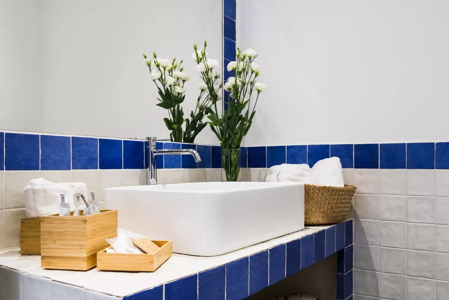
Depth check: which is nearer the camera, the glass vase or the woven straw basket? Use a full sentence. Of the glass vase and the woven straw basket, the camera is closer to the woven straw basket.
If you measured straight from the white rectangular vessel sink at [209, 213] to the woven straw basket at [326, 204] with a ruler, what would you get? Report lengths in centimetres. Use a full sentence. The real-world distance between the white rectangular vessel sink at [209, 213] and the woven straw basket at [326, 204] is approximately 59 centimeters.
Depth estimate for the white folded towel at [50, 196], please. Report lengths in centimetres. Use a full sentence. The depth of the white folded towel at [50, 196] is 140 centimeters.
